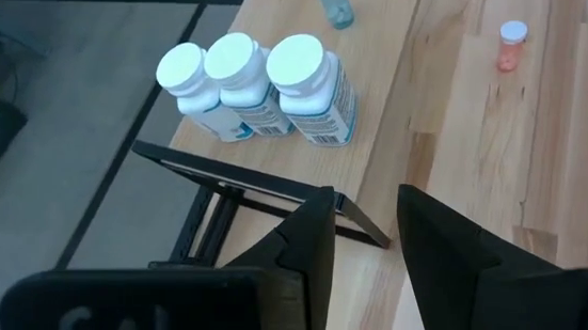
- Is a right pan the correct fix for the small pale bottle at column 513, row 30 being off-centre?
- Yes.
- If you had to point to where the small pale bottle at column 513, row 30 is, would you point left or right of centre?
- Right.
